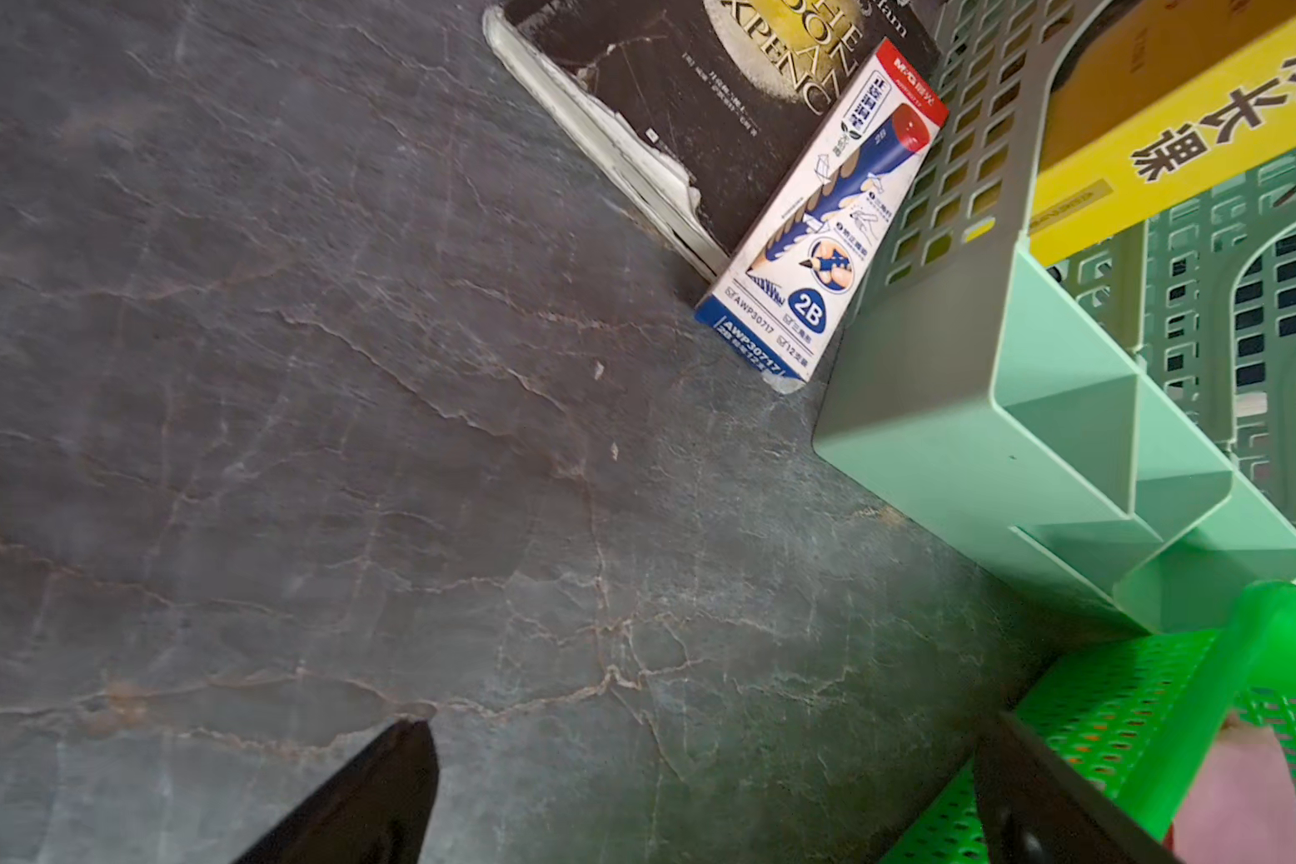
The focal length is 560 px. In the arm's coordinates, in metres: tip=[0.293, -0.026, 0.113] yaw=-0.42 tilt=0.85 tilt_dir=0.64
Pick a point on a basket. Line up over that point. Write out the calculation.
Basket: pixel (1126, 706)
Spot straight below the gripper: (546, 665)
Gap right in the picture ≈ 0.225 m
Gap up in the picture ≈ -0.023 m
Picture right, in the arm's axes = (cos(yaw), sin(yaw)) = (cos(-0.42), sin(-0.42)) = (0.913, -0.408)
Picture up, in the arm's axes = (-sin(yaw), cos(yaw)) = (0.408, 0.913)
Move = gap right × picture right + gap up × picture up = 0.225 × (0.913, -0.408) + (-0.023) × (0.408, 0.913) = (0.196, -0.113) m
Goal = tip + move = (0.293, -0.026) + (0.196, -0.113) = (0.489, -0.139) m
Length of the move = √(0.196² + (-0.113)²) = 0.226 m
Already lined up (within 0.02 m)? 0.226 ≥ 0.02, so no
